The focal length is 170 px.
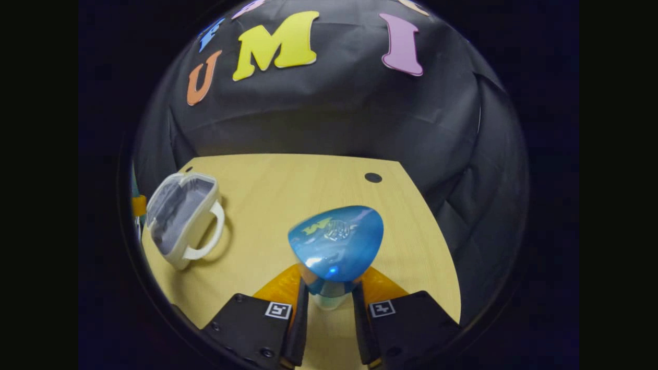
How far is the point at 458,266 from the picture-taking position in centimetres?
68.9

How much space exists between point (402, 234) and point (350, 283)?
0.319 m

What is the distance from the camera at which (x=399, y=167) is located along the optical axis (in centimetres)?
61.6

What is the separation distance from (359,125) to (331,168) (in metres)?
0.208

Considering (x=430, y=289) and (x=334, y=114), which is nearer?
(x=430, y=289)

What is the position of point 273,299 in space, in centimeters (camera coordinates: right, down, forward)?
(-3.2, 7.5, 7.5)

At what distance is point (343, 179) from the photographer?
0.510 metres

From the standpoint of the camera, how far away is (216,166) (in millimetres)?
562

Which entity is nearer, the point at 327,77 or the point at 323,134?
the point at 327,77

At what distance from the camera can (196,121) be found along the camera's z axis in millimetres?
535

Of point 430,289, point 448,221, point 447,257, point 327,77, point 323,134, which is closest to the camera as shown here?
point 430,289

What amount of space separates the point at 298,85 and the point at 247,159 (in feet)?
1.182

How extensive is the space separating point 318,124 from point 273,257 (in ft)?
1.667

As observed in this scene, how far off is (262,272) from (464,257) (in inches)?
40.80

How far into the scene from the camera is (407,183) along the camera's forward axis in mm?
518

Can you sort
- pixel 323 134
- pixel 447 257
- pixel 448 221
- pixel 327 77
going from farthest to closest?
pixel 448 221 > pixel 323 134 > pixel 327 77 > pixel 447 257

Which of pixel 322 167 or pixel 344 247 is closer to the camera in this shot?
pixel 344 247

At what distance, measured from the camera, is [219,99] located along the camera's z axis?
51.8 centimetres

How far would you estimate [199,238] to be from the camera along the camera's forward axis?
275mm

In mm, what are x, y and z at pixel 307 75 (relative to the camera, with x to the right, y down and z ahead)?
(-68, -414, 459)

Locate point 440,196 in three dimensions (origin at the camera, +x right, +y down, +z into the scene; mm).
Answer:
(622, 56, 815)

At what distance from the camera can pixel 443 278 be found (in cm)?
23.3
